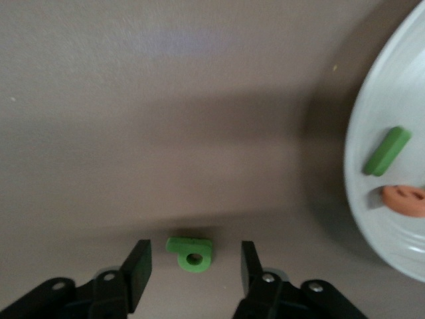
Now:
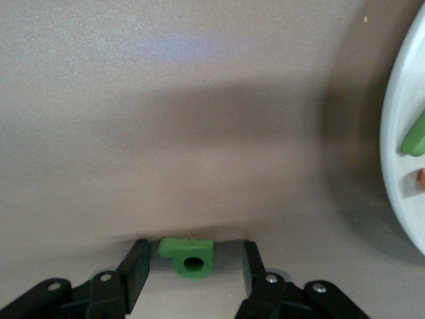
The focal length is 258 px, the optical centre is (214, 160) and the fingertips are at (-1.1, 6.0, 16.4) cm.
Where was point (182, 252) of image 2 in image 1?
[185, 249]
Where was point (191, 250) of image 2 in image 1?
[193, 248]
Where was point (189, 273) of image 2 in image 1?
[190, 266]
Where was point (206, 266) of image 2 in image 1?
[205, 261]
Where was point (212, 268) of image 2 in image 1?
[210, 263]
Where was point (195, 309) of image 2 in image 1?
[195, 297]
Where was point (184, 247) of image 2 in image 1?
[187, 245]
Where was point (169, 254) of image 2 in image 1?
[174, 250]
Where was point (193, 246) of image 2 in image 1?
[195, 245]
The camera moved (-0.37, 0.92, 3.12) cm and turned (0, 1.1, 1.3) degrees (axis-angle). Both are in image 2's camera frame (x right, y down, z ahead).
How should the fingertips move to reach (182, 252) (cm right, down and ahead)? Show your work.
Match in image 1: (185, 249)
Lens distortion: small
Corrected for the turn = (185, 249) rotated by (0, -1.1, -1.3) degrees = (182, 250)
Parallax in y = 250 - 252 = -2 px, too small to triangulate
Estimated depth ≈ 14.7 cm
Right of the camera = (x - centre x) × depth / focal length = (182 - 214) × 14.7 / 258 = -1.8 cm
Down from the camera = (y - centre y) × depth / focal length = (252 - 160) × 14.7 / 258 = 5.2 cm
Offset = (right, down, depth) - fingertips = (-1.8, 5.2, 14.7) - (-1.1, 6.0, 16.4) = (-0.7, -0.8, -1.7) cm
Between the fingers? yes
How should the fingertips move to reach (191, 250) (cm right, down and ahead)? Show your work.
Match in image 1: (193, 248)
Lens distortion: small
Corrected for the turn = (193, 248) rotated by (0, -1.1, -1.3) degrees = (190, 249)
Parallax in x = 190 - 191 = -1 px, too small to triangulate
Estimated depth ≈ 14.6 cm
Right of the camera = (x - centre x) × depth / focal length = (191 - 214) × 14.6 / 258 = -1.3 cm
Down from the camera = (y - centre y) × depth / focal length = (250 - 160) × 14.6 / 258 = 5.1 cm
Offset = (right, down, depth) - fingertips = (-1.3, 5.1, 14.6) - (-1.1, 6.0, 16.4) = (-0.2, -0.9, -1.8) cm
Between the fingers? maybe
